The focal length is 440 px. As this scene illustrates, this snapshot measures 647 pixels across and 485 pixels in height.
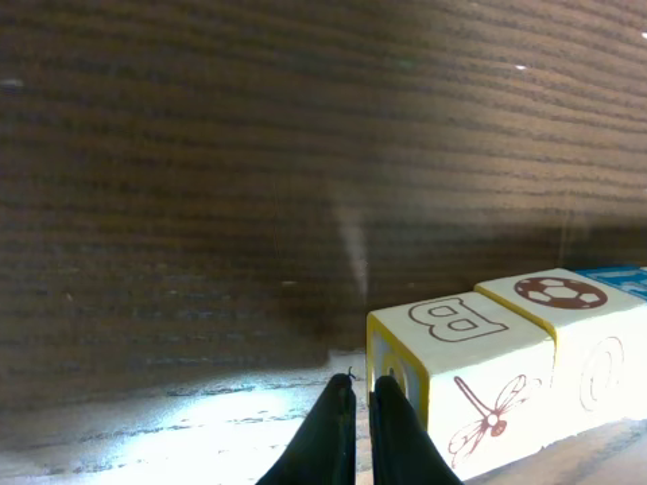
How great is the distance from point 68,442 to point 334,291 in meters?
0.061

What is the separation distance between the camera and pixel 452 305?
10.1 cm

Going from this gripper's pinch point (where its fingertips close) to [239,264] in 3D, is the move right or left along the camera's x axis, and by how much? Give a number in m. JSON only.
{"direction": "left", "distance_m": 0.025}

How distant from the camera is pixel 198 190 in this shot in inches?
3.38

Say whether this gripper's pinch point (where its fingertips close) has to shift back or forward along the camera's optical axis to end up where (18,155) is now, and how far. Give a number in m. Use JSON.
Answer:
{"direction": "back", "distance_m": 0.019}

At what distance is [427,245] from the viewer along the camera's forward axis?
0.105m

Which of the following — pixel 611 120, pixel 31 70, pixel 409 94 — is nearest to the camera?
pixel 31 70

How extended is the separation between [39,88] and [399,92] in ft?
0.214

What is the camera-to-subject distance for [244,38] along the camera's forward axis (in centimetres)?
8.1

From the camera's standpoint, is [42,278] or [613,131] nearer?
[42,278]

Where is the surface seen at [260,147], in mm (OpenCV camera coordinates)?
(-12, -19, 87)

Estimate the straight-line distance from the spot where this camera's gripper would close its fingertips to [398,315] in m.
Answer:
0.020

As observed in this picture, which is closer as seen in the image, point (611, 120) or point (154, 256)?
point (154, 256)

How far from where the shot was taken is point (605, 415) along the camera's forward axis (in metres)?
0.099

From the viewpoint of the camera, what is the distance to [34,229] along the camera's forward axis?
0.260ft

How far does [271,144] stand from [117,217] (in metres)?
0.031

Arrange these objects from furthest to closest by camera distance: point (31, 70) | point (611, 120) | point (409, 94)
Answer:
1. point (611, 120)
2. point (409, 94)
3. point (31, 70)

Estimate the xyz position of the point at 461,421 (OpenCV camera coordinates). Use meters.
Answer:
(0.026, 0.034, 0.081)

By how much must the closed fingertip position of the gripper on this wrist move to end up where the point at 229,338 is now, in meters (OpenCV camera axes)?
(-0.027, -0.013, 0.001)

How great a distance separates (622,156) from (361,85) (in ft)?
0.276

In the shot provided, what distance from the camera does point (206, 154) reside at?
0.085 meters

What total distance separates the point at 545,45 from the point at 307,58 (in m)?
0.060

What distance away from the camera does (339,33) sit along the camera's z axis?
0.283 ft

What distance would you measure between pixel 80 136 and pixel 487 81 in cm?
8.4

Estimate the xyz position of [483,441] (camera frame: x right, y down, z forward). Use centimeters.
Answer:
(3.2, 4.0, 8.5)

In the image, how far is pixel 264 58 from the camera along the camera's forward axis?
3.28 inches

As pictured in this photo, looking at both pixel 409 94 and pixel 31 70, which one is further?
pixel 409 94
